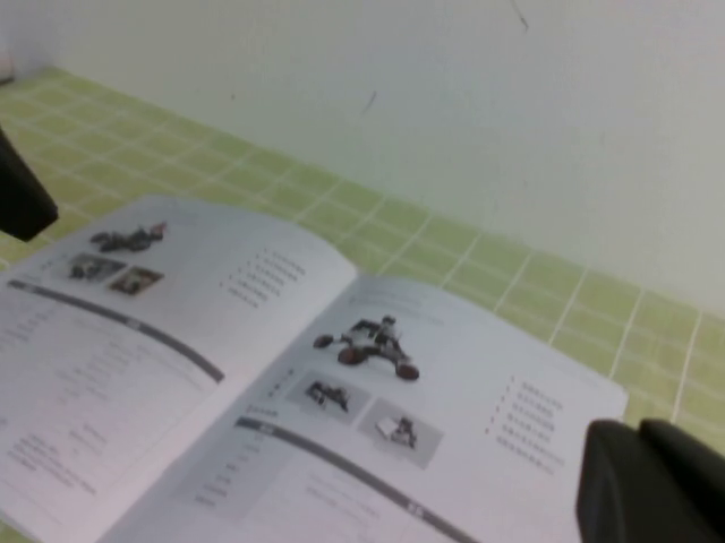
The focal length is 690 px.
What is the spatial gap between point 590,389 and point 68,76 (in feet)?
2.001

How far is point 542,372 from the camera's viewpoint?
0.455 meters

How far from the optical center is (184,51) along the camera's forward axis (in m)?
0.649

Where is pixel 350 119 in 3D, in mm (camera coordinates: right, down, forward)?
(-8, -148, 608)

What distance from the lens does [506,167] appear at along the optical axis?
0.565 m

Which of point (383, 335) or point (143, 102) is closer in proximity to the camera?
point (383, 335)

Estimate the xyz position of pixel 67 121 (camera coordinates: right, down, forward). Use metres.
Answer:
(-0.282, -0.159, 0.668)

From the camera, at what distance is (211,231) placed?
0.544 metres

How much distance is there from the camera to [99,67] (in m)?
0.702

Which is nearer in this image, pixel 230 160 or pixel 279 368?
pixel 279 368

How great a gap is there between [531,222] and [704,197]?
13.1cm

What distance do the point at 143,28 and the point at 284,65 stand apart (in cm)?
15.4

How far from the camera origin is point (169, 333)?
44.7 centimetres

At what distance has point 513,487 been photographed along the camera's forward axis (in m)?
0.383

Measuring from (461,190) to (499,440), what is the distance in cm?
25.8

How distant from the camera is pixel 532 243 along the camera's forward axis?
1.942 feet

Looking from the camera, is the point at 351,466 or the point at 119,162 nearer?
the point at 351,466

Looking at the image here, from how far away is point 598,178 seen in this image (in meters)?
0.534

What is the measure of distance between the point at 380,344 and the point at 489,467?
0.106m

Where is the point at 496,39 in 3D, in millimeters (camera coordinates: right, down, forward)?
(101, -183, 510)

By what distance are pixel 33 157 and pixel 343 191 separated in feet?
0.900
